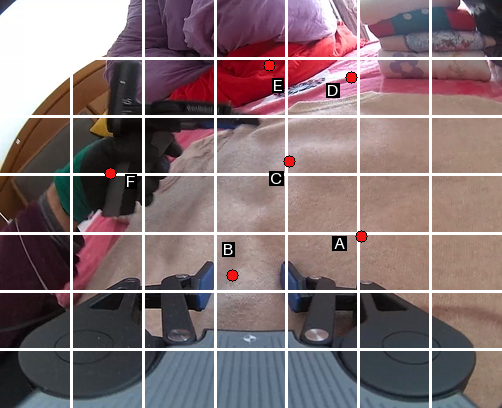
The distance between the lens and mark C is twenty-one centimetres.
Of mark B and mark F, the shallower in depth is mark B.
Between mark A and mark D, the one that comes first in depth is mark A.
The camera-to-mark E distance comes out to forty-seven centimetres.
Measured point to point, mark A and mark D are thirty-five centimetres apart.
